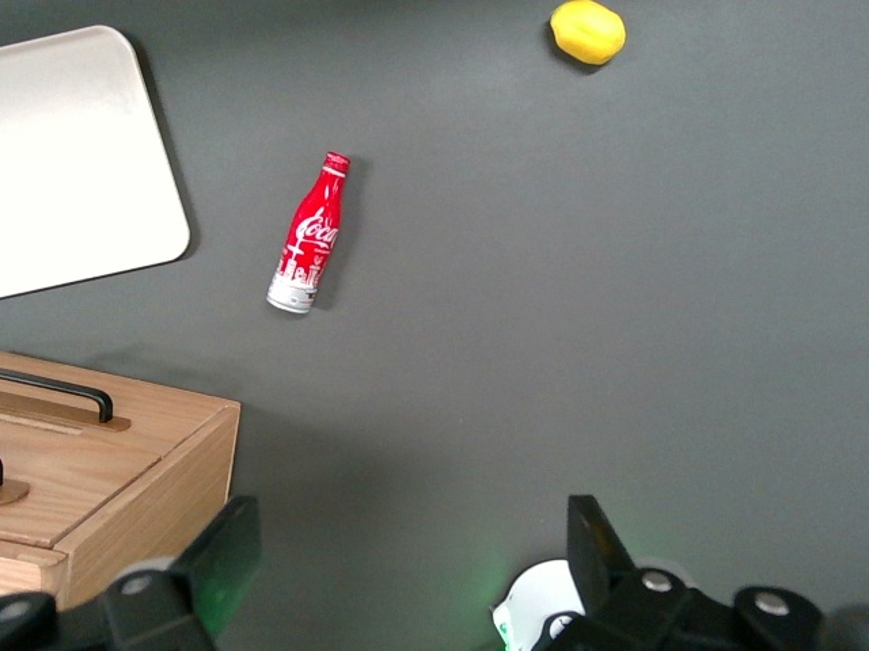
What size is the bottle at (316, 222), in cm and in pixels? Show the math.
Physical size ≈ 18.8 cm
Edges: (285, 310), (340, 155)
Size in the image = sqrt((340 - 285)^2 + (310 - 155)^2) = 164 px
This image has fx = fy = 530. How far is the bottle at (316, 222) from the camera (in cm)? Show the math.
Depth = focal length * physical size / size in the image = 530 * 18.8 / 164 = 60.8 cm
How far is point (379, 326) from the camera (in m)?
0.659
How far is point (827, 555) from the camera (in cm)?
71.8
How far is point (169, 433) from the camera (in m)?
0.561
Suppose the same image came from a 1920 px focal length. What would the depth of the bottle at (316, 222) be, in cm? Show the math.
Depth = focal length * physical size / size in the image = 1920 * 18.8 / 164 = 220.1 cm
